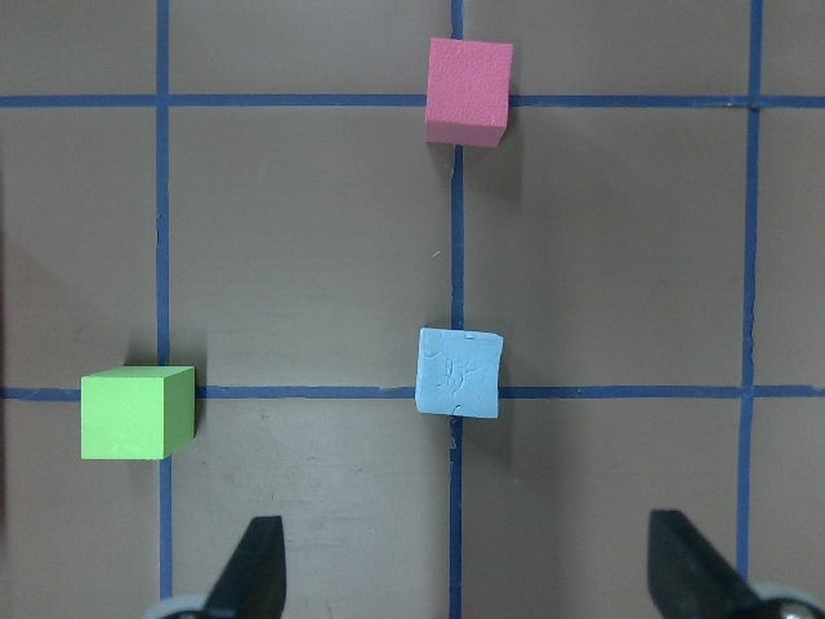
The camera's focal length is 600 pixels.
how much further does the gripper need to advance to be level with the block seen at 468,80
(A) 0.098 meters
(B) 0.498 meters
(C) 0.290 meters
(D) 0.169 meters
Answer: (C) 0.290 meters
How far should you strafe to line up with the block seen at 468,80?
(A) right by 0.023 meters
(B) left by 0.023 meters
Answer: (A) right by 0.023 meters
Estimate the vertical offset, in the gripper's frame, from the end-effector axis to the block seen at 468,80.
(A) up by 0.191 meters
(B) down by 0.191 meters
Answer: (A) up by 0.191 meters
